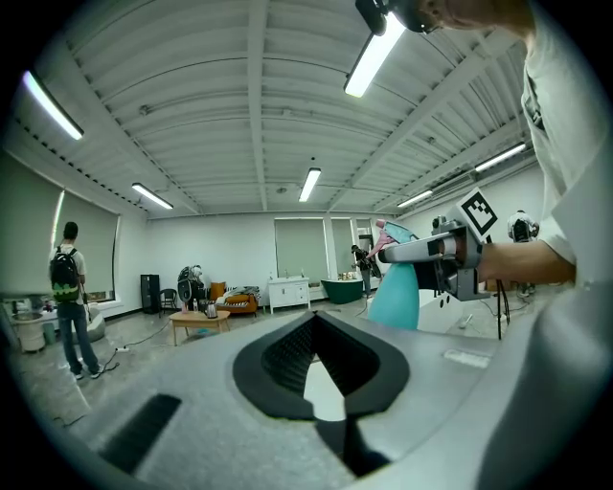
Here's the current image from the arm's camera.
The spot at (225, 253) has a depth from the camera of 3.74 meters.
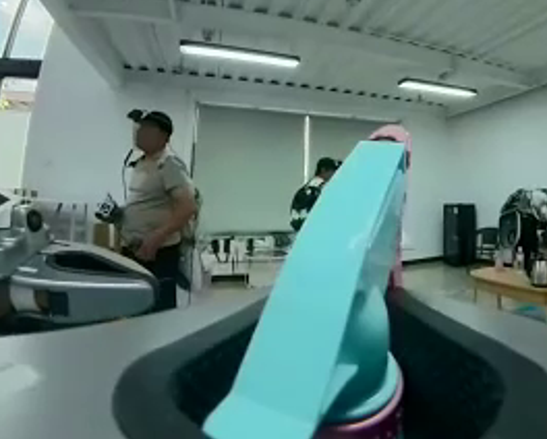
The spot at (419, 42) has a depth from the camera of 2.81 meters.
